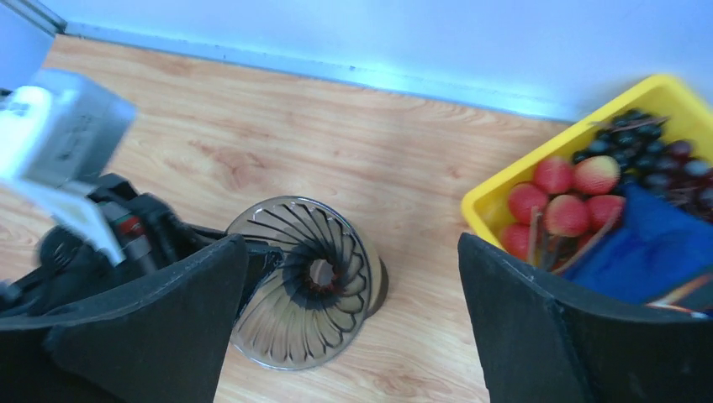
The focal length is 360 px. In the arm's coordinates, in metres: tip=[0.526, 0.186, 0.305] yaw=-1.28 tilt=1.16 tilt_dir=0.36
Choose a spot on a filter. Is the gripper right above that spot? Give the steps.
Filter: at (313, 302)
Spot straight below the gripper: (391, 282)
Offset right in the image ~ -0.052 m
Offset up in the image ~ -0.023 m
Image right, in the arm's axes = (cos(yaw), sin(yaw)) = (cos(-1.28), sin(-1.28)) = (0.287, -0.958)
Image up, in the arm's axes = (-sin(yaw), cos(yaw)) = (0.958, 0.287)
Move = offset right * image right + offset up * image up = -0.052 * (0.287, -0.958) + (-0.023) * (0.958, 0.287) = (-0.037, 0.043) m
New position = tip + move = (0.526, 0.186) + (-0.037, 0.043) = (0.489, 0.229) m
Length of the move = sqrt((-0.037)**2 + 0.043**2) = 0.057 m
Lined up (within 0.02 m)? 0.057 >= 0.02, so no
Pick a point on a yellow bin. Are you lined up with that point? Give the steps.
Yellow bin: at (659, 96)
Spot straight below the gripper: (391, 282)
Offset right in the image ~ 0.279 m
Offset up in the image ~ 0.174 m
Image right, in the arm's axes = (cos(yaw), sin(yaw)) = (cos(-1.28), sin(-1.28)) = (0.287, -0.958)
Image up, in the arm's axes = (-sin(yaw), cos(yaw)) = (0.958, 0.287)
Move = offset right * image right + offset up * image up = 0.279 * (0.287, -0.958) + 0.174 * (0.958, 0.287) = (0.247, -0.217) m
New position = tip + move = (0.526, 0.186) + (0.247, -0.217) = (0.773, -0.031) m
Length of the move = sqrt(0.247**2 + (-0.217)**2) = 0.329 m
Lined up (within 0.02 m)? 0.329 >= 0.02, so no
